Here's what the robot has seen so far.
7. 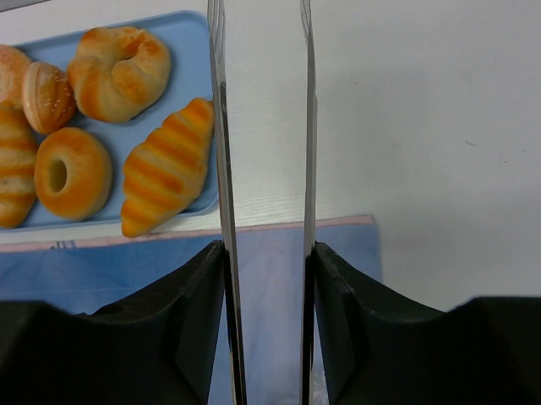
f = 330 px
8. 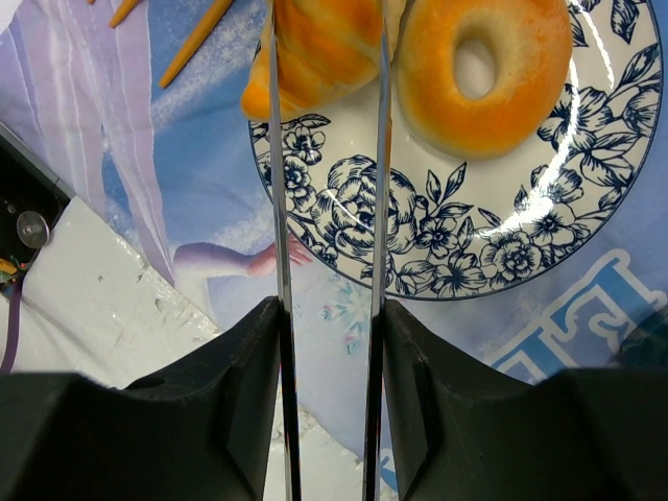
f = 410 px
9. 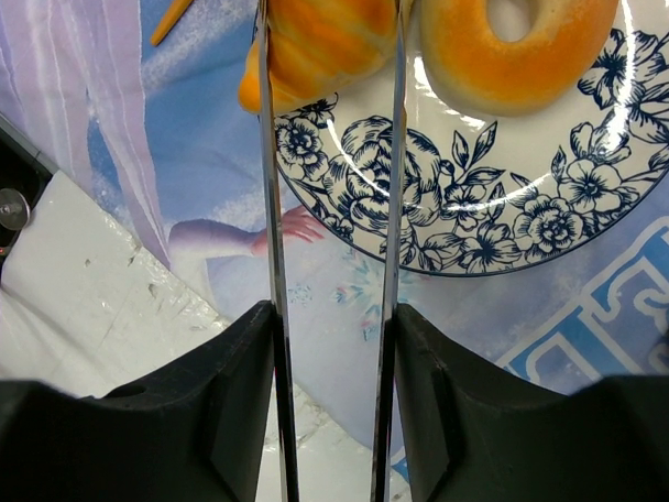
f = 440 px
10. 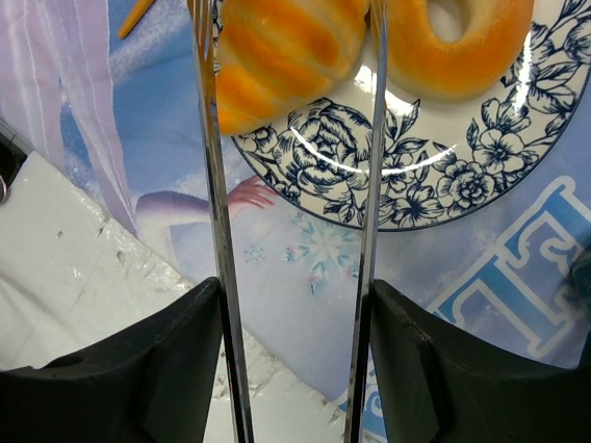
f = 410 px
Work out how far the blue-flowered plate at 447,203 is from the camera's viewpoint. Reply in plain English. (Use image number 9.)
Somewhere near 236 mm.
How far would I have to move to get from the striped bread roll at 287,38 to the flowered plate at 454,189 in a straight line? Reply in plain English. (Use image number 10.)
Straight line: 132 mm.
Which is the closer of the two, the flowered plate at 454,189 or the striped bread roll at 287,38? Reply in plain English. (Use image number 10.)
Going with the striped bread roll.
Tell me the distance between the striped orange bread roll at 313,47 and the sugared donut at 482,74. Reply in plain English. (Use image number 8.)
I get 103 mm.
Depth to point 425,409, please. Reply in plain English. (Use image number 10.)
78 mm, roughly.
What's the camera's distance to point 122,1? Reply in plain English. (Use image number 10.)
276 mm, roughly.
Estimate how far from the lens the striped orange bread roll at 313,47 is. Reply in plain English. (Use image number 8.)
I'd say 181 mm.
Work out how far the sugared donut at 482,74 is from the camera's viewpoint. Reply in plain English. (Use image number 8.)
227 mm from the camera.
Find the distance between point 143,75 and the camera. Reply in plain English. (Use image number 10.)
282 mm from the camera.
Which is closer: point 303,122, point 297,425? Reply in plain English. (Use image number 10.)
Point 303,122.
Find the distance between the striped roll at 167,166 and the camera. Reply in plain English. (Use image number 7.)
Its depth is about 301 mm.
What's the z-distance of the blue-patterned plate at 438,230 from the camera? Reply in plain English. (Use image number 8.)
Estimated at 248 mm.
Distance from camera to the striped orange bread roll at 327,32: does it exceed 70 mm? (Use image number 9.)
yes
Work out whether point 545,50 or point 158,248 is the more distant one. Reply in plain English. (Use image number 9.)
I'd go with point 158,248.
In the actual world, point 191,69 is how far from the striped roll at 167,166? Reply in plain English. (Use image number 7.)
roughly 125 mm
